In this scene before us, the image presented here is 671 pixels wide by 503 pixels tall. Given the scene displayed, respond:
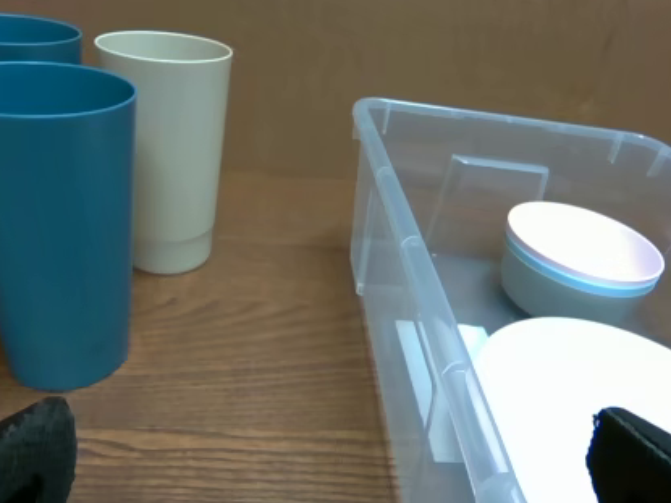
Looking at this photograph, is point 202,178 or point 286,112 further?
point 286,112

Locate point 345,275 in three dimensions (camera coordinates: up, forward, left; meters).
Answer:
(-0.020, 0.450, -0.008)

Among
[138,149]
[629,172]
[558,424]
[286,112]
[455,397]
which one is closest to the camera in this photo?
[455,397]

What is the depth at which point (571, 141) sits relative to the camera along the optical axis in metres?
0.456

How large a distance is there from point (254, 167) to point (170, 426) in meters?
0.374

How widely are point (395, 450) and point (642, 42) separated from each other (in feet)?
1.783

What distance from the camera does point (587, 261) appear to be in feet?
1.276

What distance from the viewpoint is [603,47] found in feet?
1.883

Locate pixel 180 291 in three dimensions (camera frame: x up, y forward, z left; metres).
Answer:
(-0.030, 0.399, 0.118)

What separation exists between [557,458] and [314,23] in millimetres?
449

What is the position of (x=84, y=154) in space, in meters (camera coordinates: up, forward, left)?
(0.043, 0.232, 0.112)

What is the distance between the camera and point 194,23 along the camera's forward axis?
52.5cm

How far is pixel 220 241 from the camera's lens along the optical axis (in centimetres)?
46.7

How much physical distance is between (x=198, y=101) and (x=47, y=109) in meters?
0.091

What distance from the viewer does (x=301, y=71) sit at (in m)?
0.560

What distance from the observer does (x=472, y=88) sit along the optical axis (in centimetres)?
58.7

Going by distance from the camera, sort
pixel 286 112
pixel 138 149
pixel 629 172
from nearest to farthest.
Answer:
1. pixel 138 149
2. pixel 629 172
3. pixel 286 112

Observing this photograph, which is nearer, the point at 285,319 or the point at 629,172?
the point at 285,319

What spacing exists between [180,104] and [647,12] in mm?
518

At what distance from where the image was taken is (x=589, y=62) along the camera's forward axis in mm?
582

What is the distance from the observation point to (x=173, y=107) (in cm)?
33.5

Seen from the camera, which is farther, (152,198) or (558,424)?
(152,198)

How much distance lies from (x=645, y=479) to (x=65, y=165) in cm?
23.4
